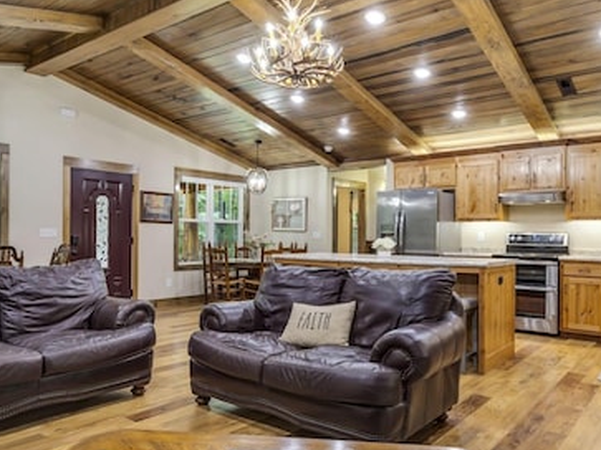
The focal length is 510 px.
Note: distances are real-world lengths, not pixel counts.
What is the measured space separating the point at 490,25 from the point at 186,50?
348 centimetres

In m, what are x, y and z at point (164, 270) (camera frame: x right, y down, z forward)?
(-2.13, 0.74, 8.34)

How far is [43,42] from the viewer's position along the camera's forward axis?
6431 mm

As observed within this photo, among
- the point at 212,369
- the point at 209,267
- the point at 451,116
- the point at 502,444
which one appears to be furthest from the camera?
the point at 209,267

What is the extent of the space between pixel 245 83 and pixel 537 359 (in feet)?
15.6

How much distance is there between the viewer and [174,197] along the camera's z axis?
844cm

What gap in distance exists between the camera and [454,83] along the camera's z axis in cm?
574

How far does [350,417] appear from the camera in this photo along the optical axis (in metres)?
2.64

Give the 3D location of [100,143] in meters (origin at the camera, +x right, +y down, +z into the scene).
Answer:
(-2.81, -1.15, 7.57)

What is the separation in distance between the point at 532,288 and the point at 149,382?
4275mm

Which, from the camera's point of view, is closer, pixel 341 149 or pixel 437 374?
pixel 437 374

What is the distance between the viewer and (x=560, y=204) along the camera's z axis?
617cm

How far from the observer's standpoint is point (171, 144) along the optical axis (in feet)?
27.7

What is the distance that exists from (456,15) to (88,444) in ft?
14.7

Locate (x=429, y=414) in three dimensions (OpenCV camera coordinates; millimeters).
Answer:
(750, 1096, 2853)

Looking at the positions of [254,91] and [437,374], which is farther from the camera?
[254,91]

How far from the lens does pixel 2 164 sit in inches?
261

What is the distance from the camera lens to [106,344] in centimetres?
353

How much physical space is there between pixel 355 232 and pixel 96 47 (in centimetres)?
600

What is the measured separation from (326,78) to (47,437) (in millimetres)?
2978

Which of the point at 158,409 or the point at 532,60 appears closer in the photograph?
the point at 158,409

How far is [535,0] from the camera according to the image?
4.28 meters

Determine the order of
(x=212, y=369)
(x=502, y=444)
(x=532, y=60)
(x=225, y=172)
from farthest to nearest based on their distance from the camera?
(x=225, y=172), (x=532, y=60), (x=212, y=369), (x=502, y=444)
